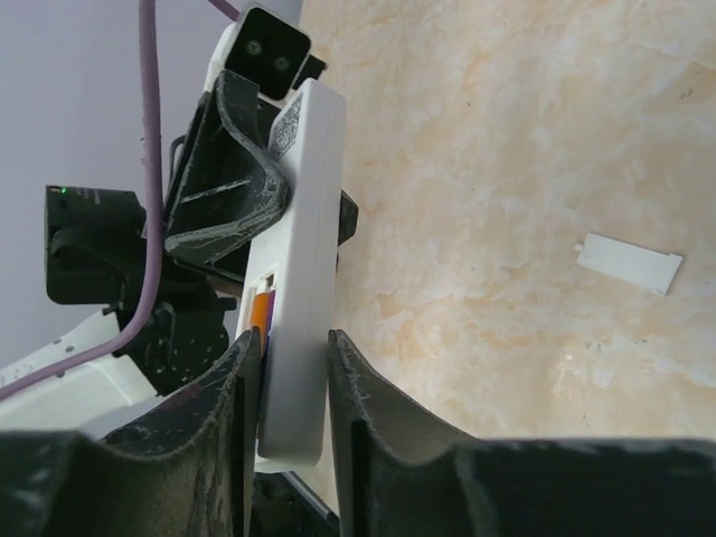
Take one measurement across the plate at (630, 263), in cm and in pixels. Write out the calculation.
Real size ≈ 2.5 cm
Edges: (622, 280), (631, 244)
Size in the image = √((631 - 622)² + (280 - 244)²) = 37 px
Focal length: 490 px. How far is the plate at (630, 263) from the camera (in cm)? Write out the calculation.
Distance from the camera = focal length · real size / size in the image = 490 · 2.5 / 37 = 33.1 cm
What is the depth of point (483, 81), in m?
0.442
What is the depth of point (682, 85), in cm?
31.1
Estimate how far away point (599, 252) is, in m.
0.340
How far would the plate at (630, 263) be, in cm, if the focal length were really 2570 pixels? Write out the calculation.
Distance from the camera = focal length · real size / size in the image = 2570 · 2.5 / 37 = 173.6 cm
